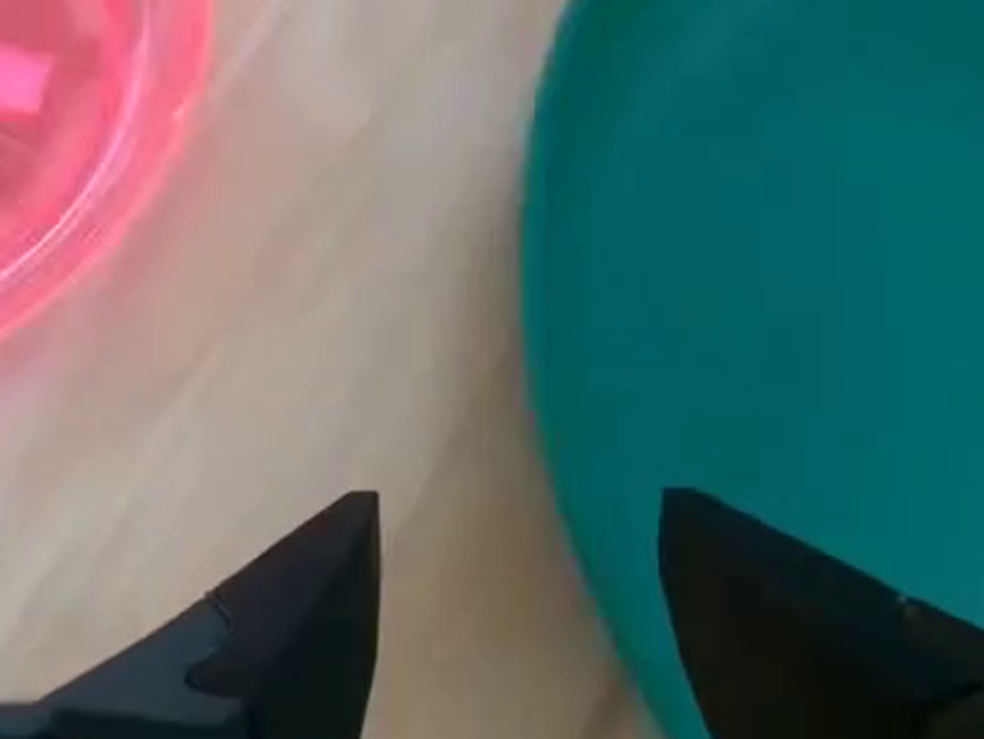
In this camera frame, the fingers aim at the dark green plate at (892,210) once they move up.
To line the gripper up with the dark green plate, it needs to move 8.7cm to the right.
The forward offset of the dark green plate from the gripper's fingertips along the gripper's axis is 8.4cm.
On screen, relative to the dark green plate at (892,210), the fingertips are lower.
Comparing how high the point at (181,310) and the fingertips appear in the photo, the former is higher.
